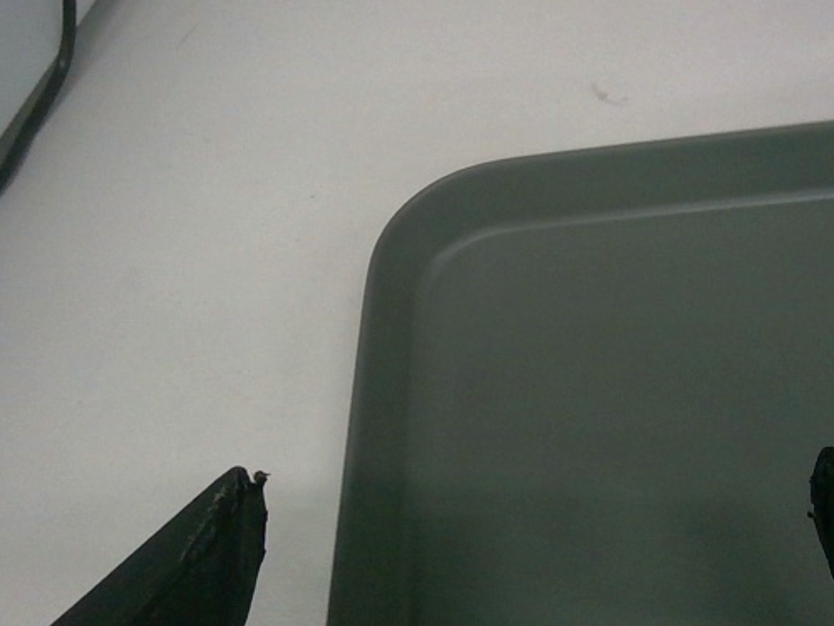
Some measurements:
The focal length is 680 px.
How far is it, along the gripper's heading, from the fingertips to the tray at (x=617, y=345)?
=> 0.061 metres
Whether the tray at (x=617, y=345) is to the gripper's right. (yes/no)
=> yes
